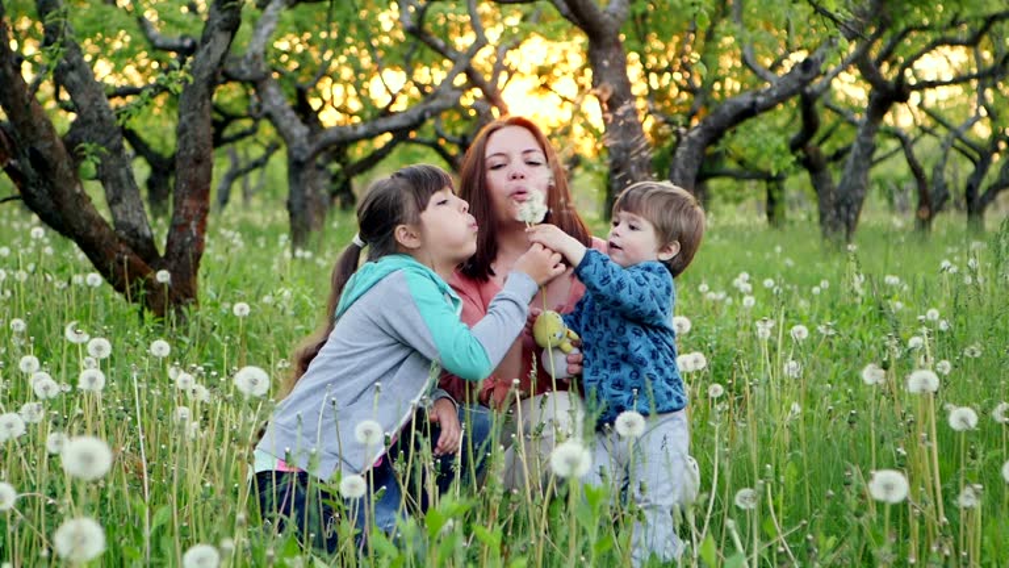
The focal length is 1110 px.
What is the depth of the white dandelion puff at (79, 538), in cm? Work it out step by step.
Opposite edges: (52, 541), (106, 541)
True size: about 7.8 cm
Size in pixels = 106 - 52 = 54 px
Distance from the camera = focal length * true size / size in pixels = 1110 * 7.8 / 54 = 160.3 cm
